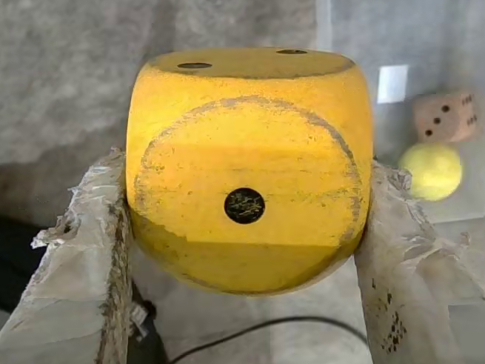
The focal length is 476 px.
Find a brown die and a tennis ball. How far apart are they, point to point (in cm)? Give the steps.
Brown die: pixel (445, 115), depth ≈ 49.3 cm
Tennis ball: pixel (431, 170), depth ≈ 51.6 cm
Difference in the image plane ≈ 5.5 cm
Depth difference = 51.6 - 49.3 = 2.3 cm
Distance = √(difference in the image plane² + depth difference²) = √(5.5² + 2.3²) = 6.0 cm
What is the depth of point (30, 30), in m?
0.493
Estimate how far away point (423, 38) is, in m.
0.508
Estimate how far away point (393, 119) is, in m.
0.545
